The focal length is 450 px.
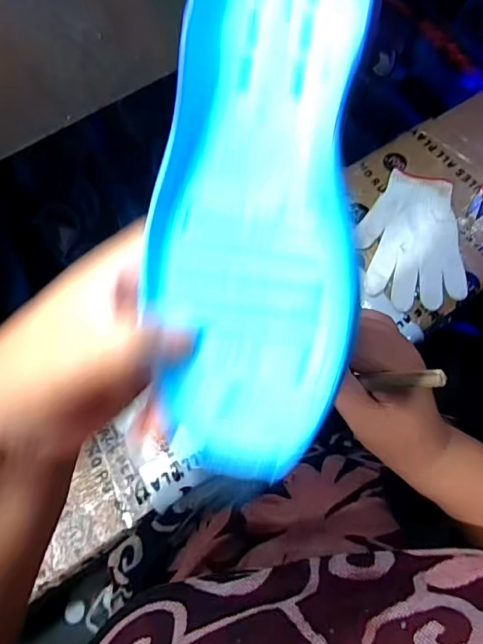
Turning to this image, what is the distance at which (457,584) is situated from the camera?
259 millimetres

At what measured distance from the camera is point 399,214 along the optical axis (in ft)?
1.915

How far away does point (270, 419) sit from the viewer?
0.602ft

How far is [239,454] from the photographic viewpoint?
0.184m

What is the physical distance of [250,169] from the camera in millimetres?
182

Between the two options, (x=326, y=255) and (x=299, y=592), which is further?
(x=299, y=592)

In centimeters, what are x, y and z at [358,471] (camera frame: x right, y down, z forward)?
(10.4, 12.4, 40.4)

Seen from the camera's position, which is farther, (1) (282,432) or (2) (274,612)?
(2) (274,612)

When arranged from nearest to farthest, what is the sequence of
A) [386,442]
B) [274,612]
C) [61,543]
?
[274,612]
[386,442]
[61,543]

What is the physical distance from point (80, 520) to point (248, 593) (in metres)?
0.343

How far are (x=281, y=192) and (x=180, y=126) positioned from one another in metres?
0.048

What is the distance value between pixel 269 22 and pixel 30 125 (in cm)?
19.0

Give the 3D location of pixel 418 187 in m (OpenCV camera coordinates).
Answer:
(0.252, -0.192, 0.591)

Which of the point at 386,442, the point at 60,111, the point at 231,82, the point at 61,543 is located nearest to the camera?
the point at 231,82

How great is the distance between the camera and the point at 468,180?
0.586 metres

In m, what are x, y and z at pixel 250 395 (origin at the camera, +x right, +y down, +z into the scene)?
(0.005, 0.027, 0.187)

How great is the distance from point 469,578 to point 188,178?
0.859 ft

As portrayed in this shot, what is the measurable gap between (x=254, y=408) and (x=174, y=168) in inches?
4.02

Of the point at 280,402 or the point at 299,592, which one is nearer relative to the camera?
the point at 280,402

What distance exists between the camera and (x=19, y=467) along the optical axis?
0.225m

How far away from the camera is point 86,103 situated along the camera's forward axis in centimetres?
29.3

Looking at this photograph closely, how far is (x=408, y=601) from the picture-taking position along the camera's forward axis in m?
0.250
